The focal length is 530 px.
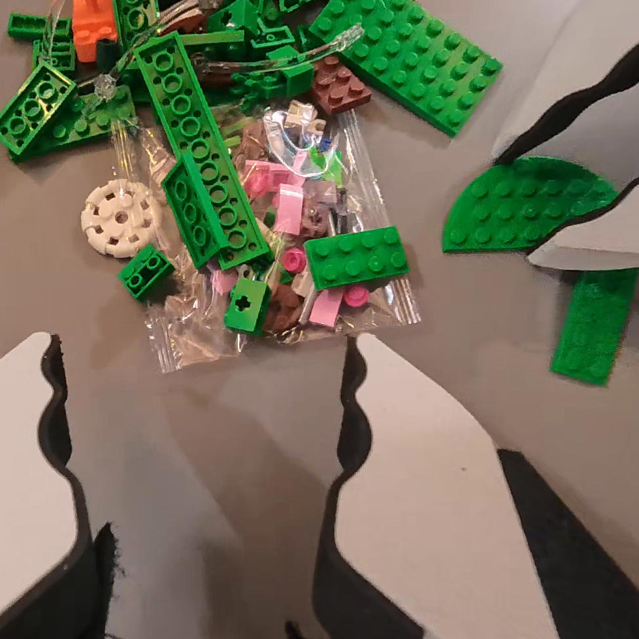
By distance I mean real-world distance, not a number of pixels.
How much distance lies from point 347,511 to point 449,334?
0.121m

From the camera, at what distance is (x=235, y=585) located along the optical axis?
157 mm

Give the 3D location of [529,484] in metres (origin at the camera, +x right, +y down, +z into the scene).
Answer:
(0.031, 0.027, 0.090)

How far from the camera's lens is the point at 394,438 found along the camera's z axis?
95mm

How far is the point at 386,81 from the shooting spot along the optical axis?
0.674 ft

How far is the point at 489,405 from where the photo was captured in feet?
0.613

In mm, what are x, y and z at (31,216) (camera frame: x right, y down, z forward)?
(-104, -37, 176)

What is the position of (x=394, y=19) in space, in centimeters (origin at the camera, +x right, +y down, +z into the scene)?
(2.3, -10.5, 21.1)

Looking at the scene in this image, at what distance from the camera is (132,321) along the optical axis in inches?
6.80

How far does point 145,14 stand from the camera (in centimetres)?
18.5

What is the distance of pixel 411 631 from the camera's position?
0.064 m

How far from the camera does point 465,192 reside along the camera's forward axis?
20.3 centimetres

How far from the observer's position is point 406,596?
2.64 inches
